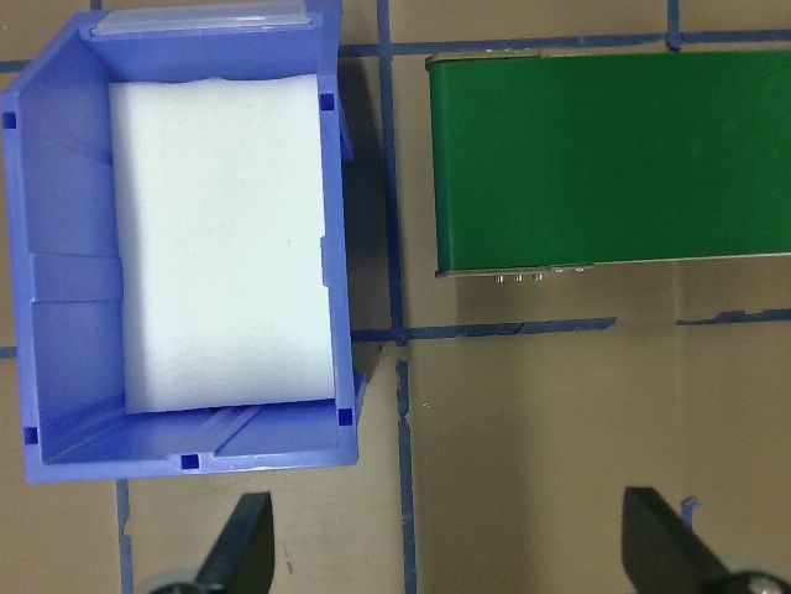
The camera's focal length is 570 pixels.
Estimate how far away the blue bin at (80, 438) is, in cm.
35.1
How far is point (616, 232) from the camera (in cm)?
41.1
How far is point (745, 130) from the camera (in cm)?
41.1
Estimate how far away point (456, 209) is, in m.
0.411
